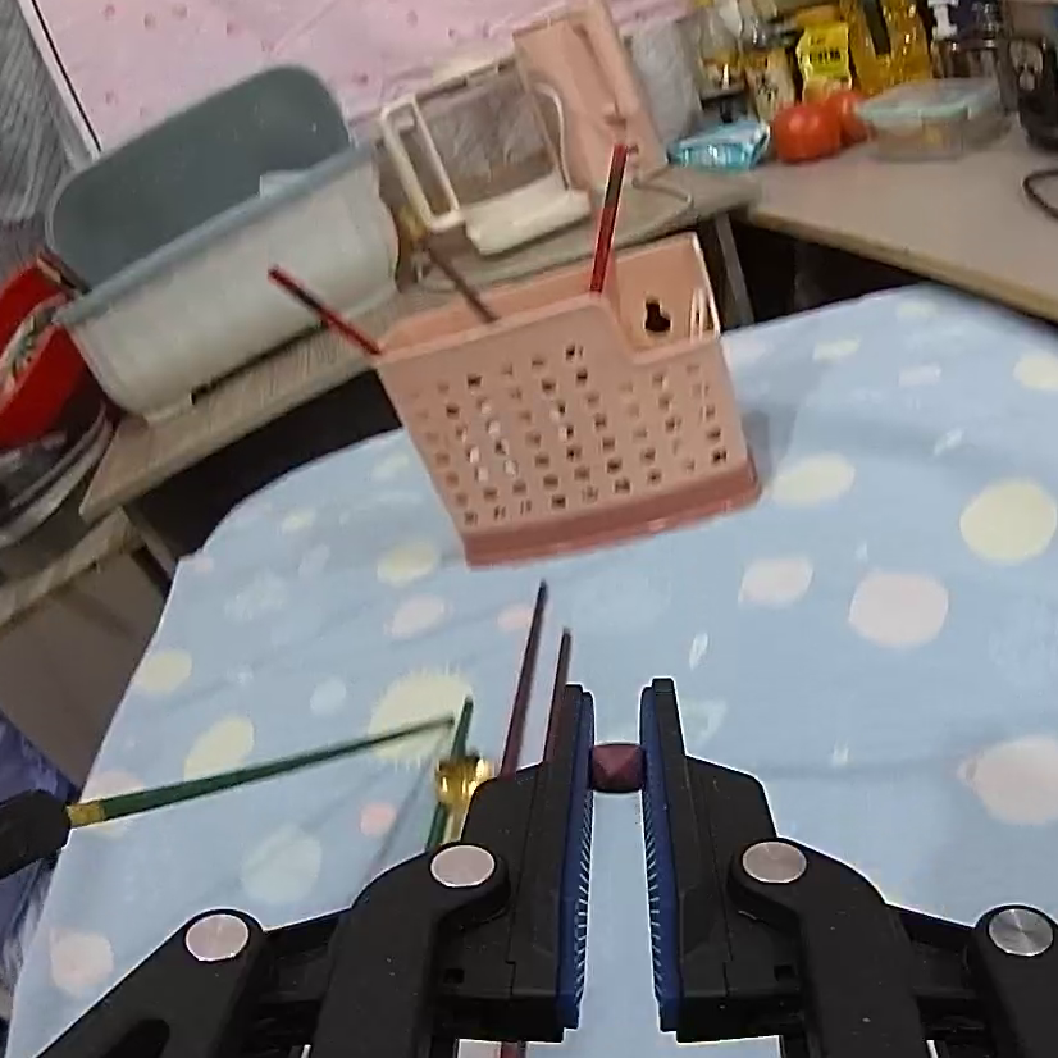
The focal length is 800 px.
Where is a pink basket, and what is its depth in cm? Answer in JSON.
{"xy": [568, 425], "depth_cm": 43.5}
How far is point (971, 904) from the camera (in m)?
0.230
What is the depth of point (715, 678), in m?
0.356
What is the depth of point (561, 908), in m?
0.071
